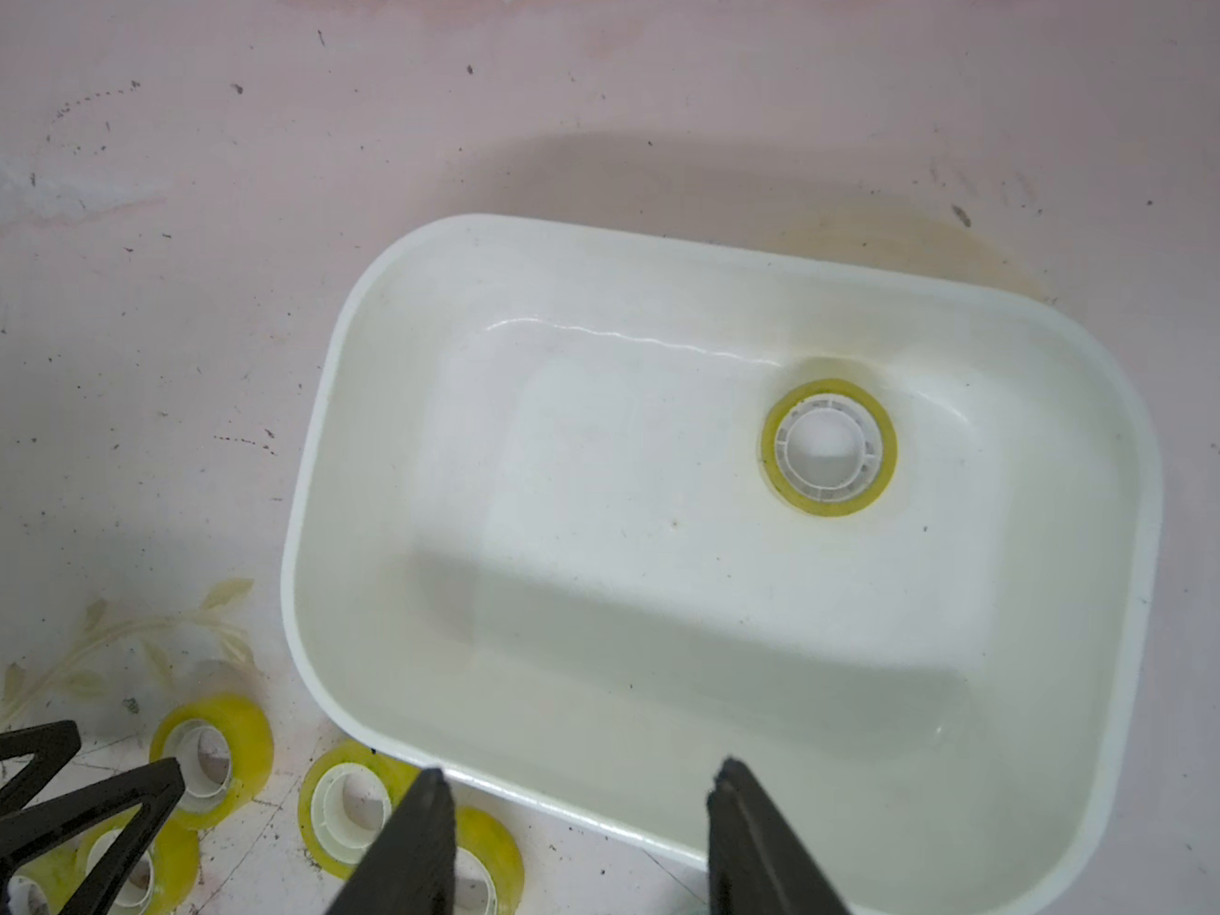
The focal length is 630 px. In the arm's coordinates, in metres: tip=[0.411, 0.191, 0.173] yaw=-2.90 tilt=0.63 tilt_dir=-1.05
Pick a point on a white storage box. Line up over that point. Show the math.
White storage box: at (310, 524)
Spot straight below the gripper: (652, 638)
Error right in the picture ≈ -0.119 m
Error up in the picture ≈ 0.040 m
Picture right, in the arm's axes = (cos(yaw), sin(yaw)) = (cos(-2.90), sin(-2.90)) = (-0.971, -0.239)
Picture up, in the arm's axes = (-sin(yaw), cos(yaw)) = (0.239, -0.971)
Move = error right × picture right + error up × picture up = -0.119 × (-0.971, -0.239) + 0.040 × (0.239, -0.971) = (0.125, -0.010) m
Target = tip + move = (0.411, 0.191) + (0.125, -0.010) = (0.536, 0.181) m
Length of the move = √(0.125² + (-0.010)²) = 0.125 m
Already lined up (within 0.02 m)? 0.125 ≥ 0.02, so no
